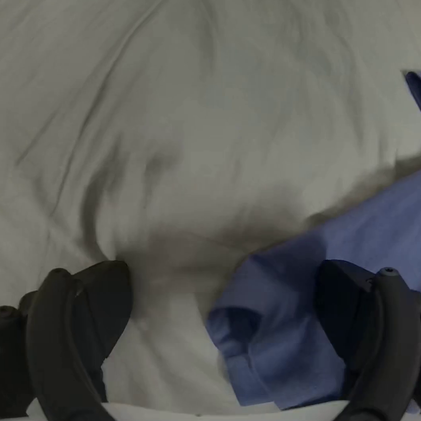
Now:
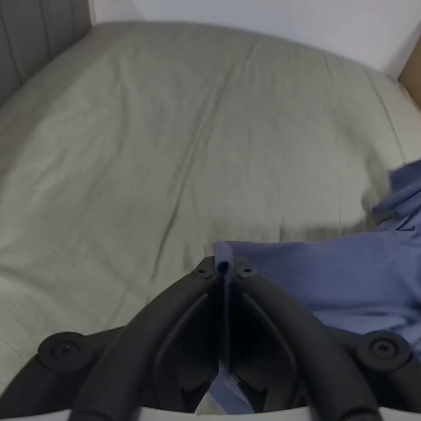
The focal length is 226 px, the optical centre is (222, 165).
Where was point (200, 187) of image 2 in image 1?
out of view
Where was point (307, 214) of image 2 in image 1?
[388, 55]
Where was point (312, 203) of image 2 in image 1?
[392, 46]
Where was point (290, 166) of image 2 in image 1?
out of view
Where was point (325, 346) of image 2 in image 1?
on the gripper
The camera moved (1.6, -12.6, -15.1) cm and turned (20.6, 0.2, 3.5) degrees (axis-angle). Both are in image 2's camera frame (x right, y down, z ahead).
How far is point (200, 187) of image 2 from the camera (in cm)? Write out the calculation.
Same point in image 1: out of view, so can't triangulate
Estimated depth ≈ 34.0 cm
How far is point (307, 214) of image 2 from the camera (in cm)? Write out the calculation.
Same point in image 1: (388, 55)
Lens distortion: too large to triangulate
Estimated depth ≈ 33.7 cm
